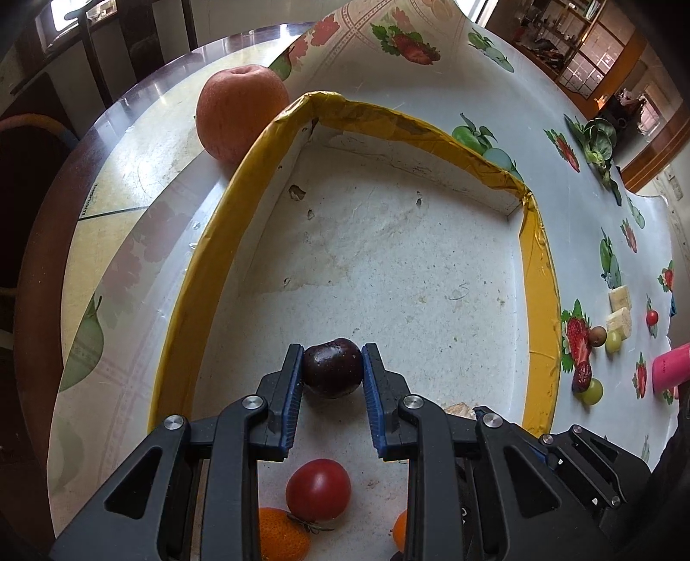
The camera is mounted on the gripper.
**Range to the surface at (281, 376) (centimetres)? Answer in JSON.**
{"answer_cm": 9.2}

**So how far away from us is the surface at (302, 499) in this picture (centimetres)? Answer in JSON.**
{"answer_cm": 8.4}

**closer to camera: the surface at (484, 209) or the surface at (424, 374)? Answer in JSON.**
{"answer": "surface at (424, 374)"}

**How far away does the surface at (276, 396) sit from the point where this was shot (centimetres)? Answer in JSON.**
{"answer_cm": 8.1}

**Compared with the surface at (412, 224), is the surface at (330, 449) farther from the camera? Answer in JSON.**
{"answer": false}

